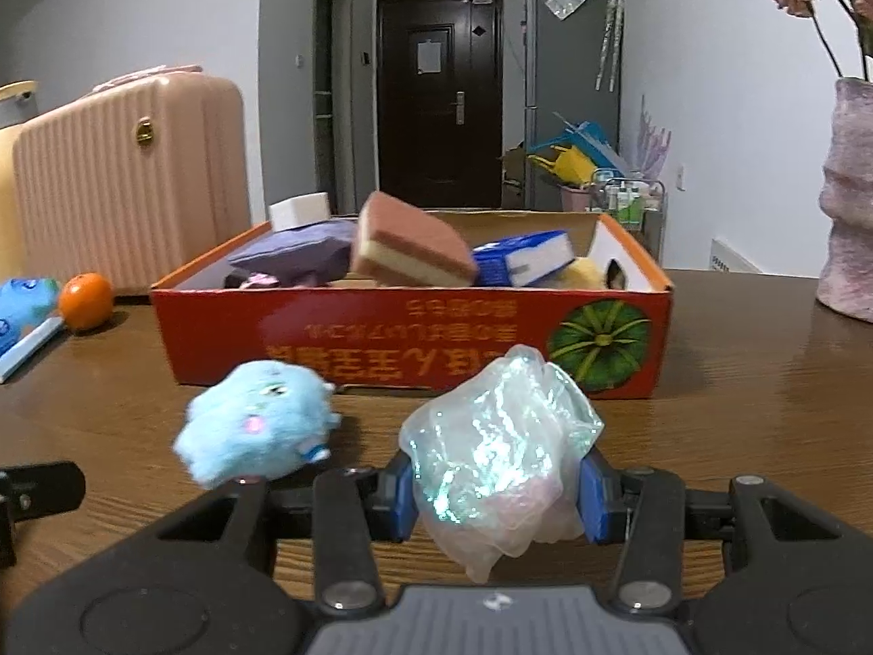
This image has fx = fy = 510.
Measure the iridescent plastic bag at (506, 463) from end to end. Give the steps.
Physical size ≈ 4.8 cm
Endpoints: (457, 388), (556, 540)
Size in pixels = sqrt((556 - 457)^2 + (540 - 388)^2) = 181 px
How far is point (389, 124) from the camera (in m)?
4.474
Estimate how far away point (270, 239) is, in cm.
32.0
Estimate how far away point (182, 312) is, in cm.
27.8
